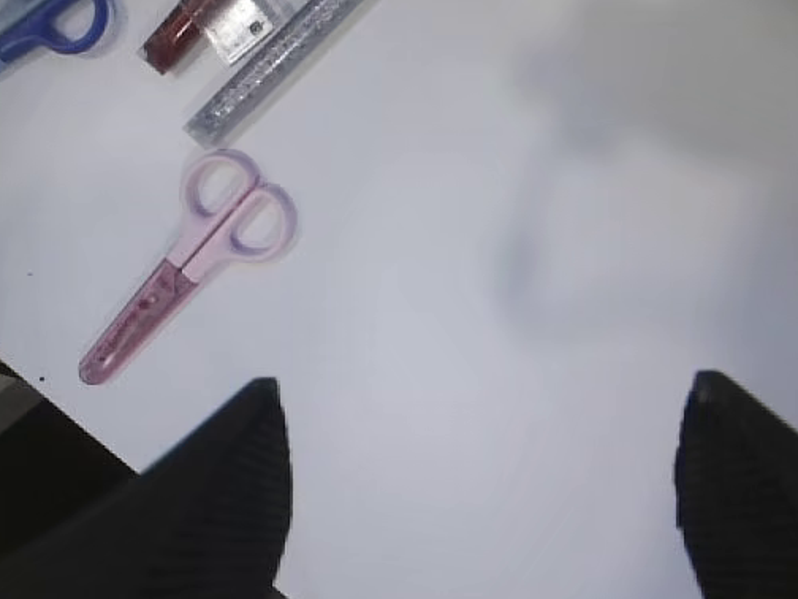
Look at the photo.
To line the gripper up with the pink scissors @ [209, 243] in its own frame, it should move 114mm left and 72mm down.
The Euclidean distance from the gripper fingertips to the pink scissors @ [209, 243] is 252mm.
